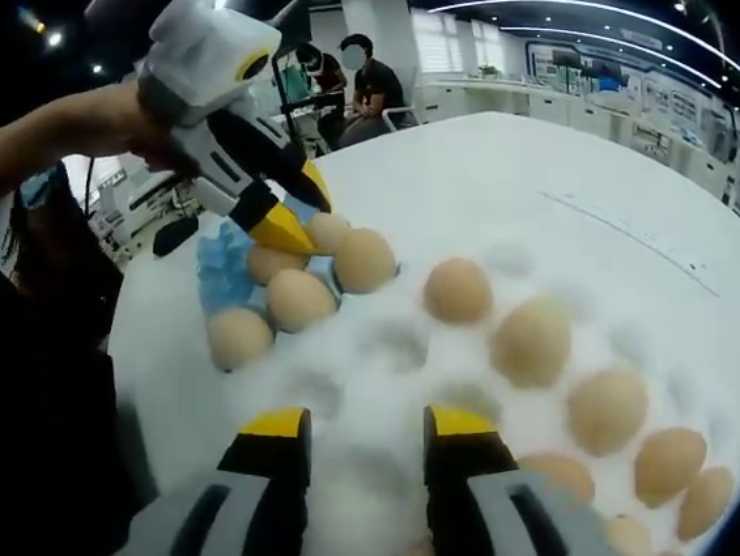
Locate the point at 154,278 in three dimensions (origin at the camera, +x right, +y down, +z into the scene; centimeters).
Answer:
(-32.2, -0.1, 32.1)

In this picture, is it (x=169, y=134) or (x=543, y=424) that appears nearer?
(x=543, y=424)

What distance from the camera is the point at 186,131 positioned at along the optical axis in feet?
0.391

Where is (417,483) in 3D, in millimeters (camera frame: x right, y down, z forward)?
(19, 83, 87)

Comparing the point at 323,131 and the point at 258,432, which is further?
the point at 323,131

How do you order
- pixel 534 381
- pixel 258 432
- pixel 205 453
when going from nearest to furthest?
pixel 258 432 → pixel 534 381 → pixel 205 453

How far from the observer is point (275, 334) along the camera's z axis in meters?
0.161

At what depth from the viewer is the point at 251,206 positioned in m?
0.158

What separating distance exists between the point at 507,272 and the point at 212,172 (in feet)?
0.649

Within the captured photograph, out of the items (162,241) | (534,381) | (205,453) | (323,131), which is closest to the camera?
(534,381)

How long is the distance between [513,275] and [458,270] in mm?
49

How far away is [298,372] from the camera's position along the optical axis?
0.139 m

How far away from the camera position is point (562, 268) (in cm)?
16.0

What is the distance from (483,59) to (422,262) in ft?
20.353

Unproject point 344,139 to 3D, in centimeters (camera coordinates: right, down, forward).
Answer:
(-17.3, -95.5, 172.1)

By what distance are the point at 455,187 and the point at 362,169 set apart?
0.186 meters

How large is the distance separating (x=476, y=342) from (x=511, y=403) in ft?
0.126

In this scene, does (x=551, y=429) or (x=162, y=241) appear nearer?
(x=551, y=429)

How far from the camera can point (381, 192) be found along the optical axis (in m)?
0.365

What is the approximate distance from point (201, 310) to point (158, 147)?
0.171m

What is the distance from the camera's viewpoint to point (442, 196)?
32.7cm

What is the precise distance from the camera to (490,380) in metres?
0.115

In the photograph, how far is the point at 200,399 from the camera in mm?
161
